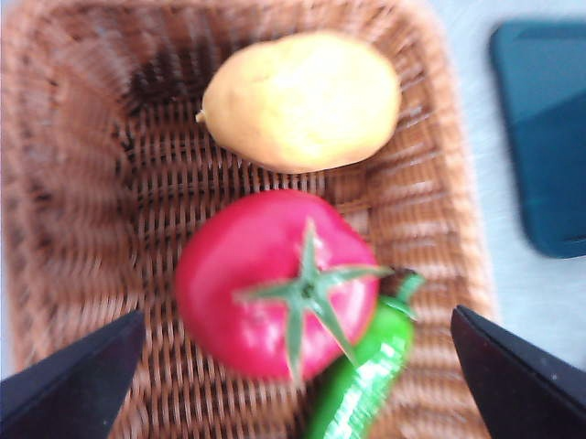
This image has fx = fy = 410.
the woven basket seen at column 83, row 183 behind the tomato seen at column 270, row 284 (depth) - 3.7 cm
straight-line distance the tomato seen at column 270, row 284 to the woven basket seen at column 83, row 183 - 10.1 cm
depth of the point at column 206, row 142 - 22.2 cm
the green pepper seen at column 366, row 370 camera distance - 19.4 cm
